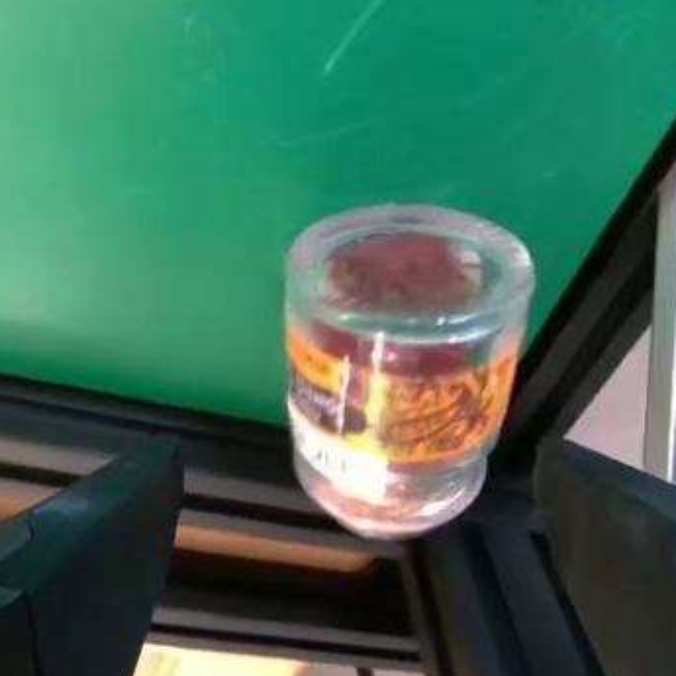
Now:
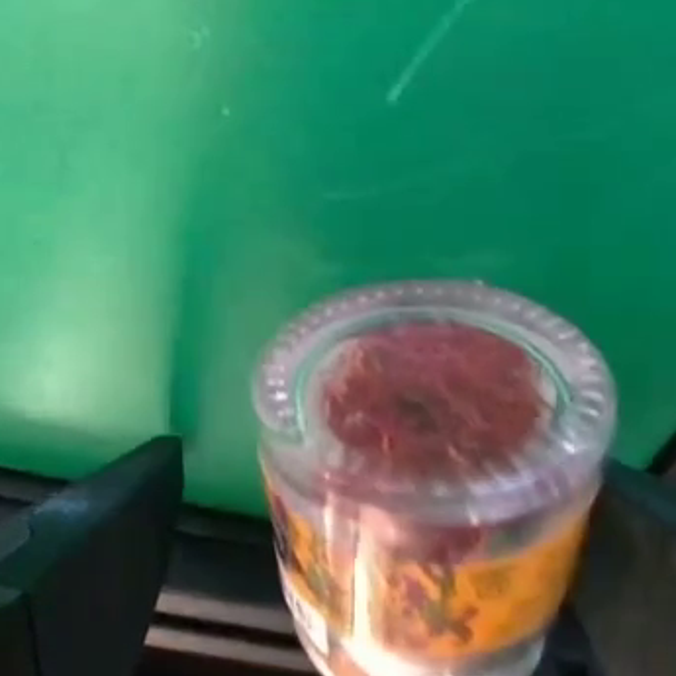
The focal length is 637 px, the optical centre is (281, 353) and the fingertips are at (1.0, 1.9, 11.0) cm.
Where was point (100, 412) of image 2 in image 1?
[79, 319]
